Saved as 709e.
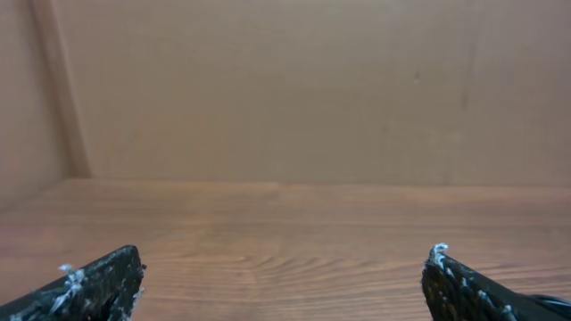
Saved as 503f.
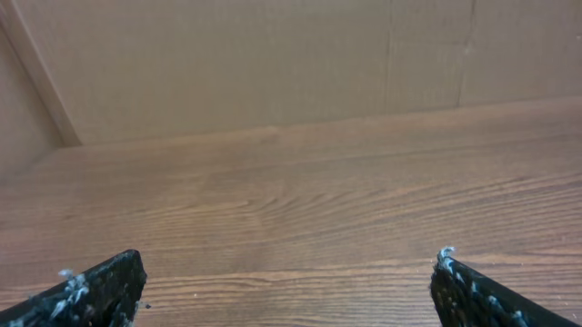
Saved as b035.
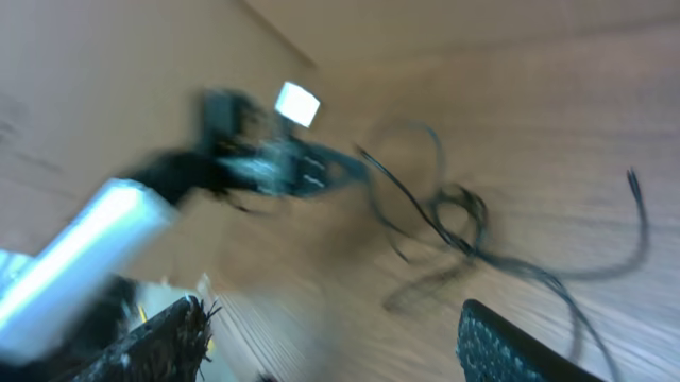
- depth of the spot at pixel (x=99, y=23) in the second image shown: 53.4 centimeters
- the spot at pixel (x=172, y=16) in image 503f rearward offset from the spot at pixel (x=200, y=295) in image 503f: 24.1 centimeters
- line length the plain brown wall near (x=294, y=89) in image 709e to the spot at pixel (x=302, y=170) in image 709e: 17.7 centimeters
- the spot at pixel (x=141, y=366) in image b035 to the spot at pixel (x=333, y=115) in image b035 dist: 85.5 centimeters
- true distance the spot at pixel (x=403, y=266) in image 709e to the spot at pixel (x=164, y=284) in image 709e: 31.6 centimeters
